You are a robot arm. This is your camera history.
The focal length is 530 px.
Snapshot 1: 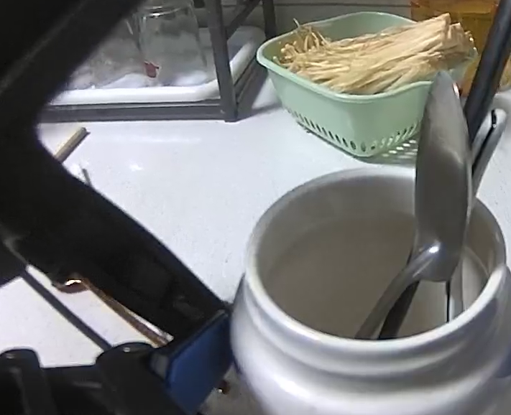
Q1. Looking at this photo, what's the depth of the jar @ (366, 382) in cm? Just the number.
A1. 9.7

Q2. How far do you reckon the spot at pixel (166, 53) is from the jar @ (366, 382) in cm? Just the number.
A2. 43.2

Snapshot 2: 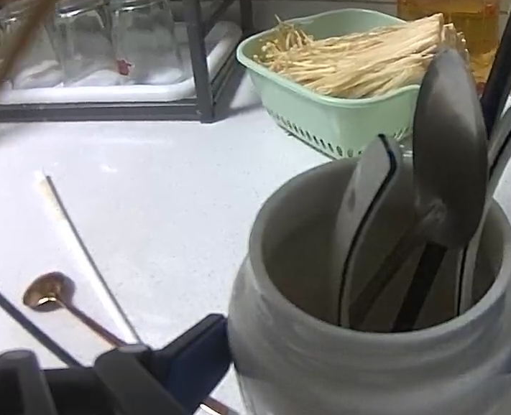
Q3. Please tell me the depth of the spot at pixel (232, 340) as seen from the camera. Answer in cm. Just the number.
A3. 11.6

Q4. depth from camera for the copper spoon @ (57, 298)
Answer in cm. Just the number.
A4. 29.4

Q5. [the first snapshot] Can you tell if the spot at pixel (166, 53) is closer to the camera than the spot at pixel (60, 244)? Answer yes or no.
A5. No.

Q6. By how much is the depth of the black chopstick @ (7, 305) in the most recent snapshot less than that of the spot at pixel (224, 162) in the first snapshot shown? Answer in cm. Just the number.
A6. 10.8

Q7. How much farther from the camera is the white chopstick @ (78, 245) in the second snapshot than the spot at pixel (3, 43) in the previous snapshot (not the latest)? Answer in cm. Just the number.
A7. 23.1

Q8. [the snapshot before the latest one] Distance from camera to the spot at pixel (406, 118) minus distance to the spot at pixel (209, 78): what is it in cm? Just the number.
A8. -14.5

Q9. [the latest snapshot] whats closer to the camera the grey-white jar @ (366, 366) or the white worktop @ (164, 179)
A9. grey-white jar

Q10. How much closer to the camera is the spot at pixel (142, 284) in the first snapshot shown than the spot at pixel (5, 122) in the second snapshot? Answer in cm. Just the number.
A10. 32.7

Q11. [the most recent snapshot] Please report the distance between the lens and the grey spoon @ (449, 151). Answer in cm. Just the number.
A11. 9.9

